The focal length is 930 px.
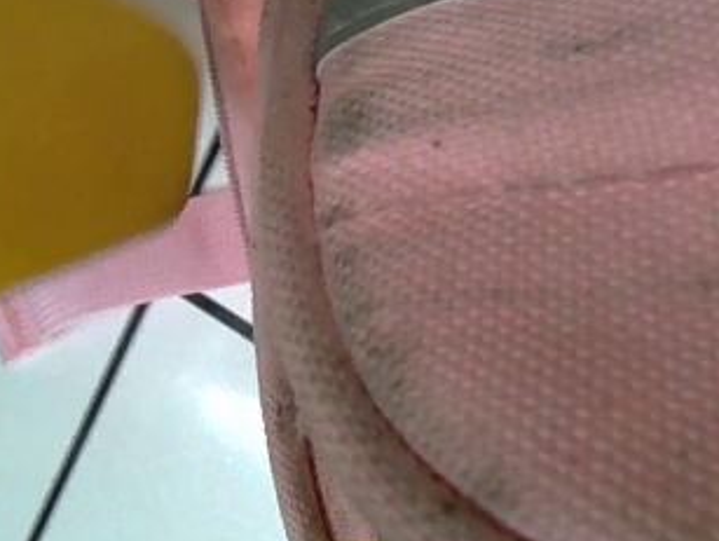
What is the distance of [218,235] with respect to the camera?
0.237 m

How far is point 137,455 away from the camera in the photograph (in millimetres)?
251

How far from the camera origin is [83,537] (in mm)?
258

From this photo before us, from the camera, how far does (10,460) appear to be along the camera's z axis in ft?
0.872

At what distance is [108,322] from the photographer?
0.830 feet

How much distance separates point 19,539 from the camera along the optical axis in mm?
265

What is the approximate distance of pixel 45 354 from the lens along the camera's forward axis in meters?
0.260

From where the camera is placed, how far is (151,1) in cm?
24.5

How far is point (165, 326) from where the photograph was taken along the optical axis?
247 millimetres
